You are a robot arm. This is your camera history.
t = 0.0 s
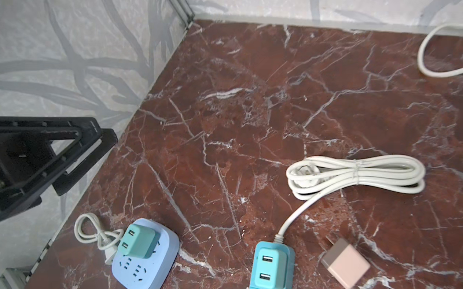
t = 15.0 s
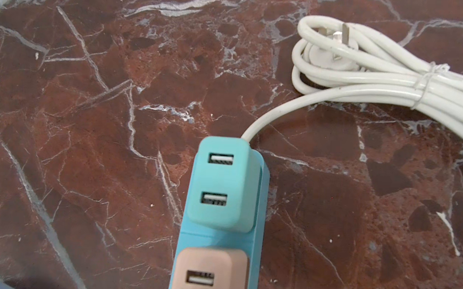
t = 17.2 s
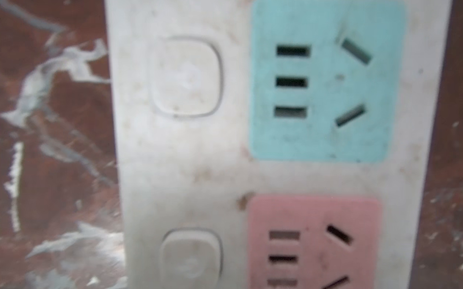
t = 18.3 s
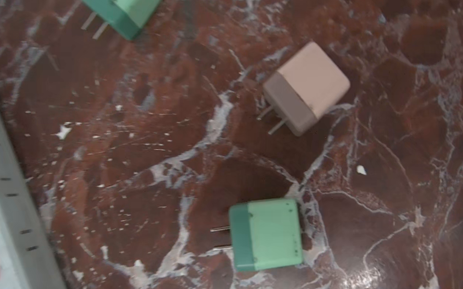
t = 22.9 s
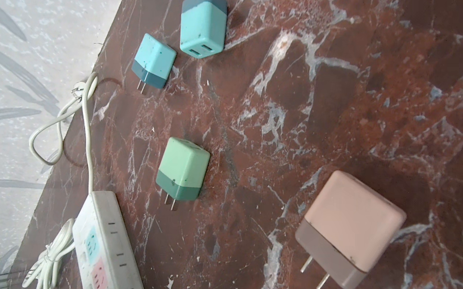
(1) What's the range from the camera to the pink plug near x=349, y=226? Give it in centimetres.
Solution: 11.9cm
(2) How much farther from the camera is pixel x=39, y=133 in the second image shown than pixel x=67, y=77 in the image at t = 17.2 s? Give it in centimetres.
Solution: 16.9cm
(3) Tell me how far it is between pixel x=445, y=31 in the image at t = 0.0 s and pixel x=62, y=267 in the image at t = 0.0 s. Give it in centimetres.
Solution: 81.2cm
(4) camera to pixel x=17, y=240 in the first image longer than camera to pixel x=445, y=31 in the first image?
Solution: Yes
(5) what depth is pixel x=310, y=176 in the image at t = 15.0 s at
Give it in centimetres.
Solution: 18.0cm
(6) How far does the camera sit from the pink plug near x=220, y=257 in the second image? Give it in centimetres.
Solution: 10.6cm
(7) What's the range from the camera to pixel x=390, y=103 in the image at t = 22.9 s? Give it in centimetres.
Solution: 13.7cm
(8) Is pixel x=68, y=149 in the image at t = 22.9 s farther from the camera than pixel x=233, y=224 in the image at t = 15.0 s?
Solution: Yes
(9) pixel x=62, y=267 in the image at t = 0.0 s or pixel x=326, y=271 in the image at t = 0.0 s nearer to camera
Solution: Pixel x=326, y=271 in the image at t = 0.0 s
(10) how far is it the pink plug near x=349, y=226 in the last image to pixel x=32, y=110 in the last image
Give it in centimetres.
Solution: 61.8cm
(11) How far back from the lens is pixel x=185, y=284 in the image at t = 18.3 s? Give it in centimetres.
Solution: 19.1cm
